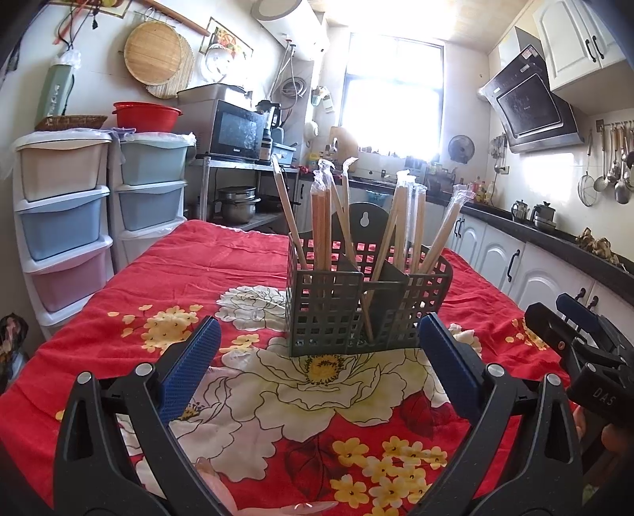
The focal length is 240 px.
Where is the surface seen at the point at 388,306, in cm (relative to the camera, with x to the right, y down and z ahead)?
(7.4, 5.4, 24.0)

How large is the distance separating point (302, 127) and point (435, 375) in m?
2.333

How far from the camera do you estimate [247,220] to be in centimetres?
138.1

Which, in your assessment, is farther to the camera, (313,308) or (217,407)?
(313,308)

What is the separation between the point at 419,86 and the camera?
2066 millimetres

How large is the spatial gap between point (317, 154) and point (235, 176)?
97.7 cm

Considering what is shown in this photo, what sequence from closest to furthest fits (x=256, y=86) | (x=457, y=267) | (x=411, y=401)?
(x=411, y=401)
(x=457, y=267)
(x=256, y=86)

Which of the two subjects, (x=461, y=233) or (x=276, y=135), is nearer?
(x=461, y=233)

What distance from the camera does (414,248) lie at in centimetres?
29.7

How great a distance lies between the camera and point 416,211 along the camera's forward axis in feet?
1.004

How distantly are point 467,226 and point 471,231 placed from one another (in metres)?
0.077

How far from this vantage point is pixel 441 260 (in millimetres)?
259

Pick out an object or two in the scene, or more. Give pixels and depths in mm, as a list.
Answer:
- dark green lattice utensil caddy [356,310]: 234 mm
- microwave [237,134]: 1048 mm
- red floral tablecloth [206,270]: 394 mm

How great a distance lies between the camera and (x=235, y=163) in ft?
3.573

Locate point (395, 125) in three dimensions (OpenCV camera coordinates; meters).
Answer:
(0.843, -1.353, 2.250)

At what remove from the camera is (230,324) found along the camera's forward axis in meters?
0.277

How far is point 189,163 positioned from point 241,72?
3.549ft

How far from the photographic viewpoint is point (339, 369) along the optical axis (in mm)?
224
